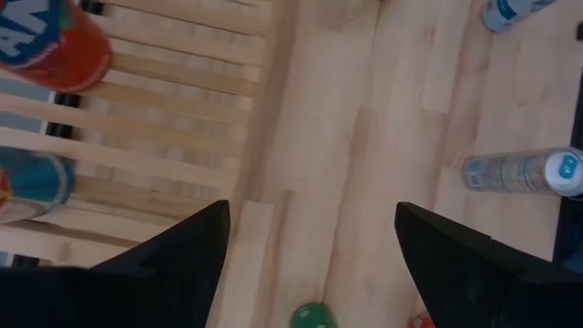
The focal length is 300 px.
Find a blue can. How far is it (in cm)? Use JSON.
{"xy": [37, 174], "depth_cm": 20.0}
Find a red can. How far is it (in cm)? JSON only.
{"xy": [56, 48], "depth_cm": 18.4}
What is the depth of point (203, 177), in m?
0.245
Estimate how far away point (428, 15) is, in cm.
44.3
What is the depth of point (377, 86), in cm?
43.3
